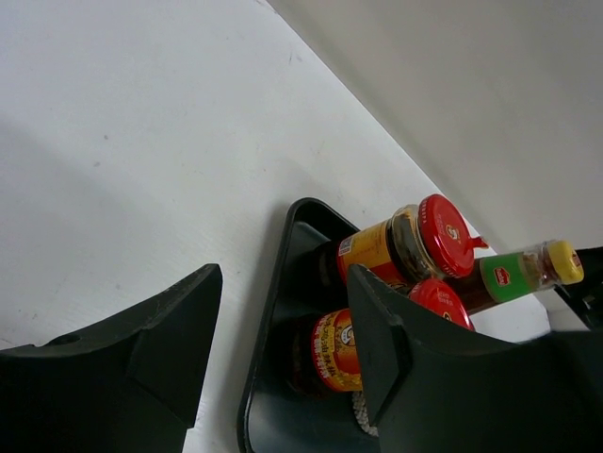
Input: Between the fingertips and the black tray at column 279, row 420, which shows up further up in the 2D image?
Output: the fingertips
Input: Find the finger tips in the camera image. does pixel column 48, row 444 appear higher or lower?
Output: lower
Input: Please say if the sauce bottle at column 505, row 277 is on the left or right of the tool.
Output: right
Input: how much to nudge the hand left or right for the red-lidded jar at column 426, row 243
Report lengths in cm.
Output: right: 9.8 centimetres
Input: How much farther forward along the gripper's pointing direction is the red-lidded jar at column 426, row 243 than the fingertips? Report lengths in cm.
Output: 7.7 centimetres
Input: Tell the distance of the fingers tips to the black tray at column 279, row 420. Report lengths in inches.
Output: 7.0 inches
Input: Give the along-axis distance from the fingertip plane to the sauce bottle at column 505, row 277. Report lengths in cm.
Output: 7.7 centimetres
